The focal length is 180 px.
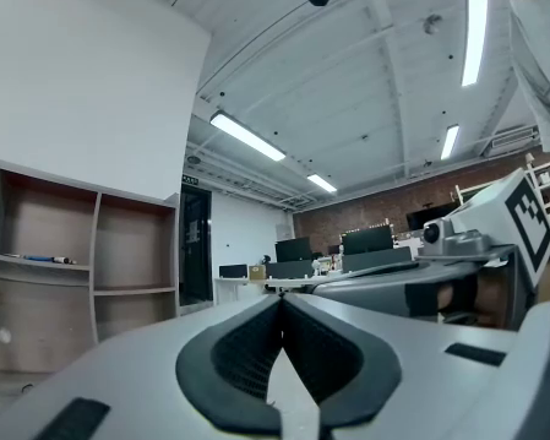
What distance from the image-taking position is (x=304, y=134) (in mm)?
2696

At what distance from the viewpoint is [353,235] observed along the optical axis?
221.3 cm

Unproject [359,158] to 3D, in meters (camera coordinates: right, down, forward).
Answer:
(1.730, -1.252, 3.448)

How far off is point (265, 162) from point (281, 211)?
1943 millimetres

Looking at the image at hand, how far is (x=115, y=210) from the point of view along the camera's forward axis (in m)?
0.524

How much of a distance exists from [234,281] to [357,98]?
3.476 meters

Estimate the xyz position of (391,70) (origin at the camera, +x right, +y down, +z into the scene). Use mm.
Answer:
(1209, -1558, 1382)

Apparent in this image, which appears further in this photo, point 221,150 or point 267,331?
point 221,150

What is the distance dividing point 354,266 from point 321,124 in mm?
2041

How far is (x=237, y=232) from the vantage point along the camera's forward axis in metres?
4.157

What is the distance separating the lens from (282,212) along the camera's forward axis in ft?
16.618

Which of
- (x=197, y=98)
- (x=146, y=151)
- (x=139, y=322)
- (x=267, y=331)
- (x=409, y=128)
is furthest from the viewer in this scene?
(x=409, y=128)

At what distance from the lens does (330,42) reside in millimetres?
1285

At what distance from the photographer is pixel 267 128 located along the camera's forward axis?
2.504 m

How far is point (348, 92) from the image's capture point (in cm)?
191.1

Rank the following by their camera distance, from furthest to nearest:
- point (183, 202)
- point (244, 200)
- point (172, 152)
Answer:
point (244, 200) → point (183, 202) → point (172, 152)

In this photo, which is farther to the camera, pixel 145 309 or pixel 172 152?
pixel 172 152

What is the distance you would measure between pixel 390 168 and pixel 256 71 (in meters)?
3.599

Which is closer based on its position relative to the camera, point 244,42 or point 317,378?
point 317,378

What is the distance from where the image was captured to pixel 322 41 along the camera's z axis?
127.9 cm

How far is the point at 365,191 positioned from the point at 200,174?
13.068ft

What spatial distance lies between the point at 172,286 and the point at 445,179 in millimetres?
5517

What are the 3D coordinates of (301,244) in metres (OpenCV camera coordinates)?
(0.394, 0.362, 2.676)
